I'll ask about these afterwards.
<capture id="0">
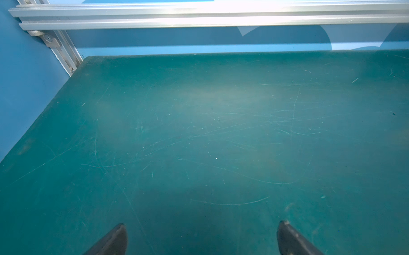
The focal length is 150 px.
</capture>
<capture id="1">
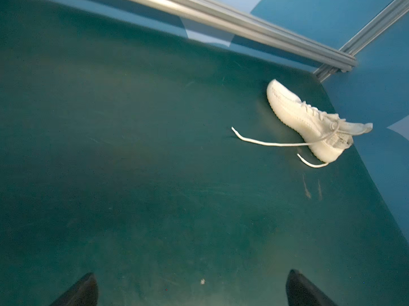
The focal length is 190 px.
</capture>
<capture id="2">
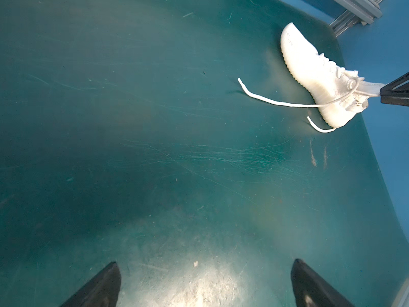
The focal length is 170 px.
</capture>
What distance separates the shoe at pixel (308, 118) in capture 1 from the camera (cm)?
46.7 centimetres
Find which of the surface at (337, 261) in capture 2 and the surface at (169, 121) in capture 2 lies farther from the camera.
the surface at (337, 261) in capture 2
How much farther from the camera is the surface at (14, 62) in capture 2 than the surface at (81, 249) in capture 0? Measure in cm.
3.1 centimetres
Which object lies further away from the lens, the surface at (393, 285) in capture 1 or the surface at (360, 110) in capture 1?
the surface at (360, 110) in capture 1
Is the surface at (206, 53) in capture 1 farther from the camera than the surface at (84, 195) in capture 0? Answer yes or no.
yes
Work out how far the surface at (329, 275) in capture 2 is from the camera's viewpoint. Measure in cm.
28.5 centimetres
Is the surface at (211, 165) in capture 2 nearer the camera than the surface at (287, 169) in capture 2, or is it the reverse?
the surface at (211, 165) in capture 2
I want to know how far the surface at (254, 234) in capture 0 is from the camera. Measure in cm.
14.0 centimetres
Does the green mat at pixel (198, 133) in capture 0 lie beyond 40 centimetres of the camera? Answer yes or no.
no
